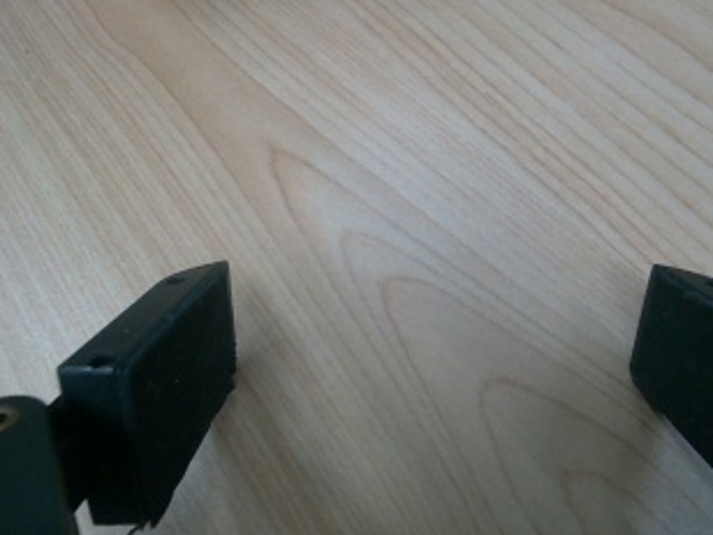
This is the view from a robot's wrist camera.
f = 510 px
The camera sees point column 688, row 424 at a depth of 0.074 m.
Point column 109, row 246 is farther from the camera than point column 228, row 482 by 0.026 m.
Looking through the camera, point column 380, row 160 is about 0.128 m away.
The range from the camera to point column 644, row 394 is 0.095 m.
The segment joining point column 109, row 246 and point column 688, row 424 has a length of 0.121 m.
The depth at point column 12, row 369 is 0.108 m.
The segment joining point column 644, row 394 and point column 420, row 327 has a length of 0.046 m.
